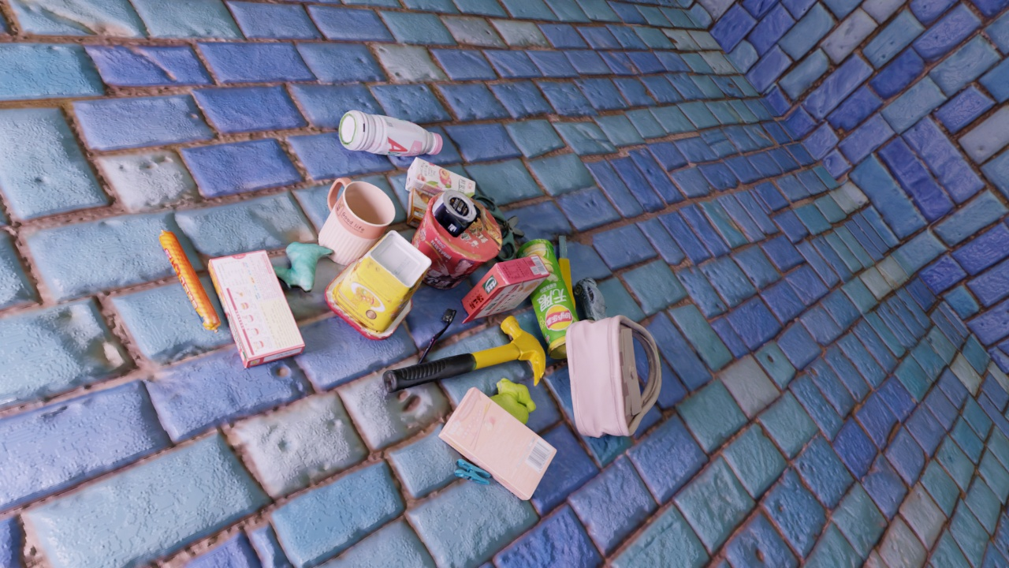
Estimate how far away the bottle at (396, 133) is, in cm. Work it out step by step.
Endpoints: (338, 127), (442, 146)
Physical size ~ 19.0 cm
Apparent size = sqrt((442 - 338)**2 + (146 - 127)**2) = 106 px
Focal length ~ 720 px
Distance = focal length * physical size / apparent size = 720 * 19.0 / 106 = 129.1 cm
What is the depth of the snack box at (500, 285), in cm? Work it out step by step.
Endpoints: (467, 322), (536, 255)
Physical size ~ 15.7 cm
Apparent size = sqrt((536 - 467)**2 + (322 - 255)**2) = 96 px
Distance = focal length * physical size / apparent size = 720 * 15.7 / 96 = 117.8 cm
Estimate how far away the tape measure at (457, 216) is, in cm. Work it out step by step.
Endpoints: (439, 195), (469, 225)
Physical size ~ 6.7 cm
Apparent size = sqrt((469 - 439)**2 + (225 - 195)**2) = 42 px
Distance = focal length * physical size / apparent size = 720 * 6.7 / 42 = 114.9 cm
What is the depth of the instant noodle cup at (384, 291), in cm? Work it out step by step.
Endpoints: (412, 245), (348, 323)
Physical size ~ 14.6 cm
Apparent size = sqrt((412 - 348)**2 + (323 - 245)**2) = 101 px
Distance = focal length * physical size / apparent size = 720 * 14.6 / 101 = 104.1 cm
